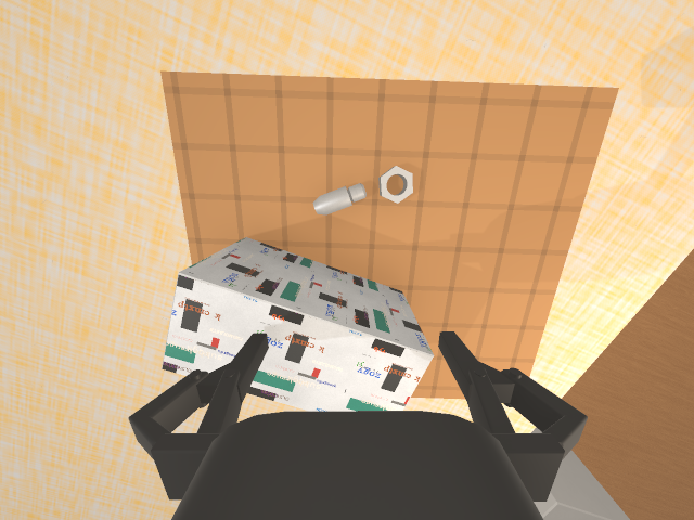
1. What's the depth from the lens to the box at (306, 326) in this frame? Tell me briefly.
The box at (306, 326) is at a depth of 14.5 cm.
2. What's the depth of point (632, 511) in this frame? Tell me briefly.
Point (632, 511) is at a depth of 162.3 cm.
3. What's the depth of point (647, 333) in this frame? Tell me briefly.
Point (647, 333) is at a depth of 122.3 cm.
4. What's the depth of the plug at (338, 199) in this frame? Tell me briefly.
The plug at (338, 199) is at a depth of 20.1 cm.
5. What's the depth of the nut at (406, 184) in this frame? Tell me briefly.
The nut at (406, 184) is at a depth of 20.4 cm.
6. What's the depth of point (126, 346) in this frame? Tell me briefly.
Point (126, 346) is at a depth of 26.4 cm.
